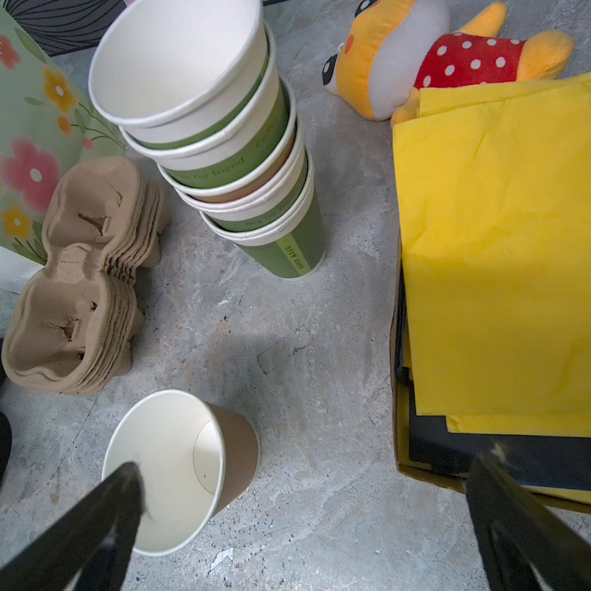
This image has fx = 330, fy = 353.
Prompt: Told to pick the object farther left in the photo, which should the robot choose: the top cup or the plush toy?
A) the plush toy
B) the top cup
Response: B

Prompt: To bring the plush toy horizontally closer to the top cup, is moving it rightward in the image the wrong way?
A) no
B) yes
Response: B

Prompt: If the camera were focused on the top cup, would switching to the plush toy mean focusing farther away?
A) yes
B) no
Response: A

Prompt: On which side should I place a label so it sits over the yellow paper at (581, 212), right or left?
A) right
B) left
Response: A

